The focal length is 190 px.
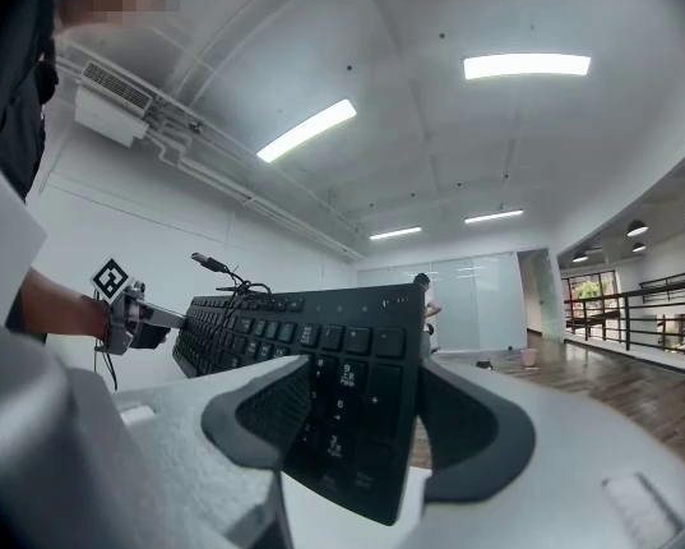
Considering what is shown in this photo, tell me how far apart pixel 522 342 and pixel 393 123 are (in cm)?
476.6

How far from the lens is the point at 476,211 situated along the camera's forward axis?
3.801 meters

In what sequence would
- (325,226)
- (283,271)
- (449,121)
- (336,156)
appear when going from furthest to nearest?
(325,226)
(283,271)
(336,156)
(449,121)

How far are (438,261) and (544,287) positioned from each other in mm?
2736

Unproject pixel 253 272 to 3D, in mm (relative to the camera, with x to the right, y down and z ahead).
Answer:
(-1389, -28, 2925)

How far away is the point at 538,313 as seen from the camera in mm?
3398

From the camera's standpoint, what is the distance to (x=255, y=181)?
2.873m

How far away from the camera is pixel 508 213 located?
267.1 cm

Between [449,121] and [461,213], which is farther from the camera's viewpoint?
[461,213]

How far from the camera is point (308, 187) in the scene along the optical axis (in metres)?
3.596

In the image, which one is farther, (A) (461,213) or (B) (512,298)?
(A) (461,213)

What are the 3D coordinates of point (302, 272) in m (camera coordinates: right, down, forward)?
(-0.780, -0.036, 3.817)

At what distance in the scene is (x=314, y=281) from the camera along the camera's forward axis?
4.062 metres

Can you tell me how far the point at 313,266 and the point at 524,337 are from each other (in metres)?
4.816

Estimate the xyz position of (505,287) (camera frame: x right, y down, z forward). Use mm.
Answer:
(3513, 301, 3347)

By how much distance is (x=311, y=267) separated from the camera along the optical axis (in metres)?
4.050

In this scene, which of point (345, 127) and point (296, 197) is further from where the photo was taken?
point (296, 197)

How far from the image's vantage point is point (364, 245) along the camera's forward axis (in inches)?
211.46

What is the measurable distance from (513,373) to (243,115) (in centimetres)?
501.3

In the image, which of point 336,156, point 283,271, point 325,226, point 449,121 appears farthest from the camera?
point 325,226

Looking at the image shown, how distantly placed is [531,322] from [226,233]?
22.987ft

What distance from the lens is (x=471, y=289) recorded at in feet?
12.314

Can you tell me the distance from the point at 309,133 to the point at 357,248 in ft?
12.695
